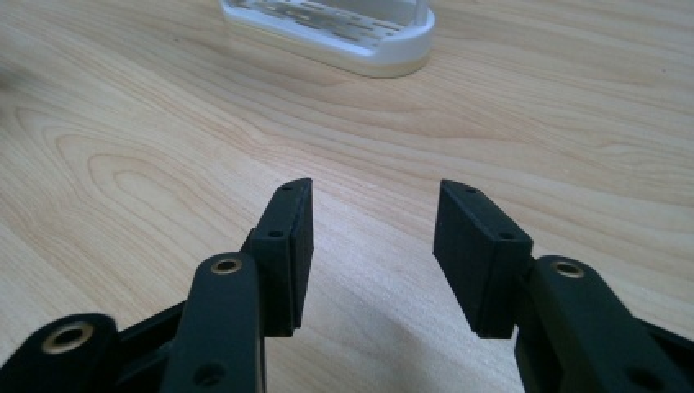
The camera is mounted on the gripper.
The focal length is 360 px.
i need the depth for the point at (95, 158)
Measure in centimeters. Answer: Roughly 18.3 centimetres
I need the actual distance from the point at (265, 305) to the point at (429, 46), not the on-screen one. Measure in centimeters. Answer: Roughly 21.0 centimetres
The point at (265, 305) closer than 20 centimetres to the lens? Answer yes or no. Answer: Yes
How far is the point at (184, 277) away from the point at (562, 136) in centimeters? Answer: Roughly 19.9 centimetres
